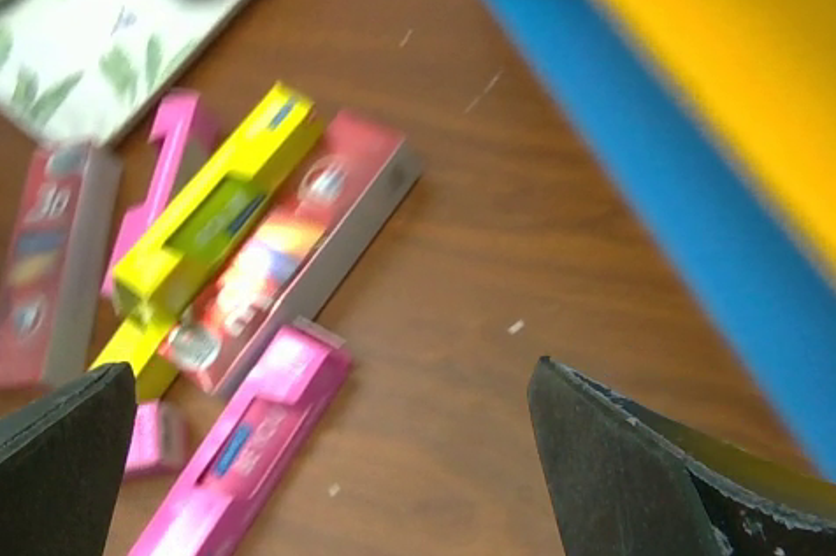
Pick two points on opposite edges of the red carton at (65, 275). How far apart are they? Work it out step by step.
True span ≈ 6.7 cm
Opposite edges: (8, 261), (98, 283)
Apparent span = √((98 − 8)² + (283 − 261)²) = 93 px
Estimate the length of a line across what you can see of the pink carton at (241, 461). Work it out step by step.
True span ≈ 4.7 cm
Opposite edges: (205, 438), (274, 483)
Apparent span = √((274 − 205)² + (483 − 438)²) = 82 px
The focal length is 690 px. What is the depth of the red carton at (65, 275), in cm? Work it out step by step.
Distance = focal length × true span ÷ apparent span = 690 × 6.7 ÷ 93 = 49.7 cm
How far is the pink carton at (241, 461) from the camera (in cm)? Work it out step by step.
Distance = focal length × true span ÷ apparent span = 690 × 4.7 ÷ 82 = 39.5 cm
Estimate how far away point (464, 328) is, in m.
0.408
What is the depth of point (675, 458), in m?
0.089
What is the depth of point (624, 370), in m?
0.369
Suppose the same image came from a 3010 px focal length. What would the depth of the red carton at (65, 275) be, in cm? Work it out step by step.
Distance = focal length × true span ÷ apparent span = 3010 × 6.7 ÷ 93 = 216.8 cm
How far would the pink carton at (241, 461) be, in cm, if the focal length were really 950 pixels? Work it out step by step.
Distance = focal length × true span ÷ apparent span = 950 × 4.7 ÷ 82 = 54.5 cm
